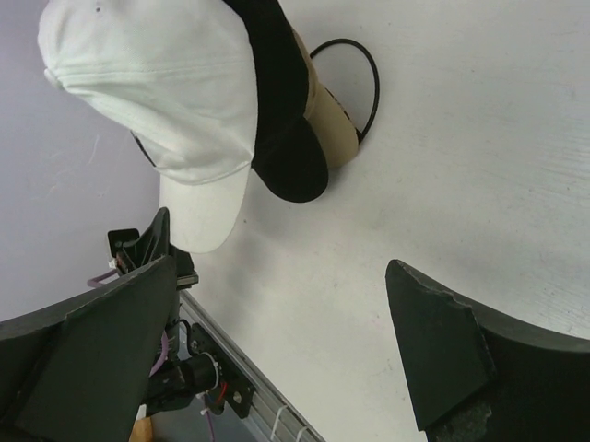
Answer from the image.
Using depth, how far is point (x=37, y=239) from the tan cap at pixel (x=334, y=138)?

61.3cm or so.

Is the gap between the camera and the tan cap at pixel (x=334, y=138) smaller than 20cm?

no

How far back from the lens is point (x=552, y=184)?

Approximately 28.4cm.

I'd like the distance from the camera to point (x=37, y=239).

Around 66.7cm.

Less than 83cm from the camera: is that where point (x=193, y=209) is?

yes

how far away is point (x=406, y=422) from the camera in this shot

Around 38.8cm.

